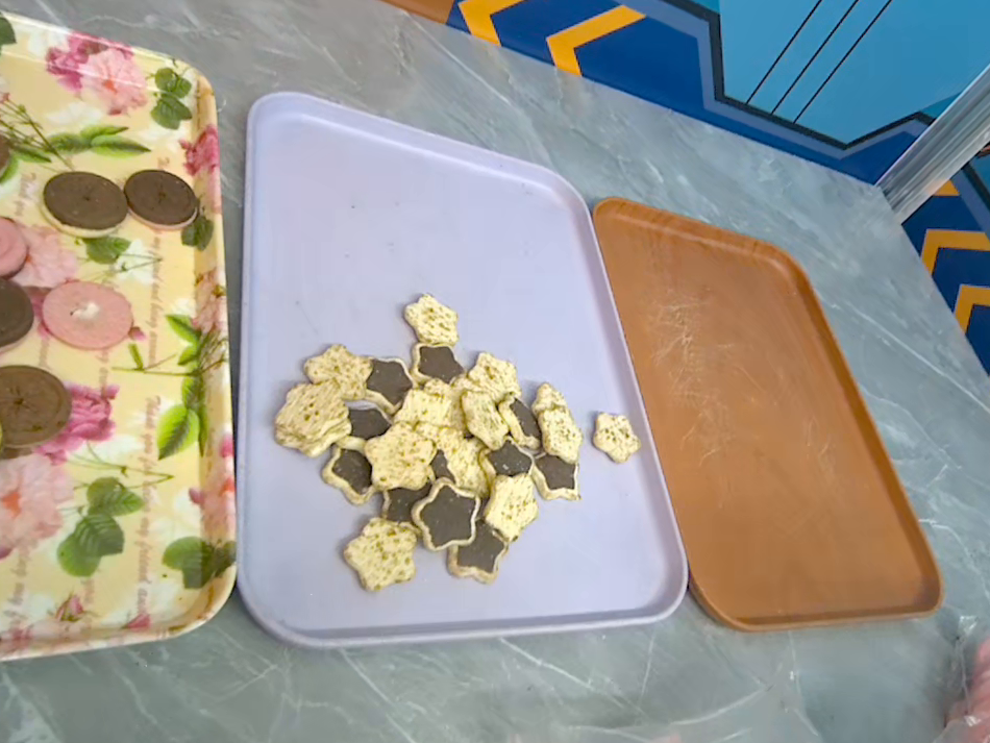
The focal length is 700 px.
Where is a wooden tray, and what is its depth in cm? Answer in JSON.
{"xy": [806, 548], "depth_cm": 44.5}
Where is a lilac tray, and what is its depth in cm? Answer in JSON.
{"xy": [389, 214], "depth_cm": 41.5}
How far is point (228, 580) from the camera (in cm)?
25.9
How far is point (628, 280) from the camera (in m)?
0.497
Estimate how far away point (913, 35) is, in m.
0.712
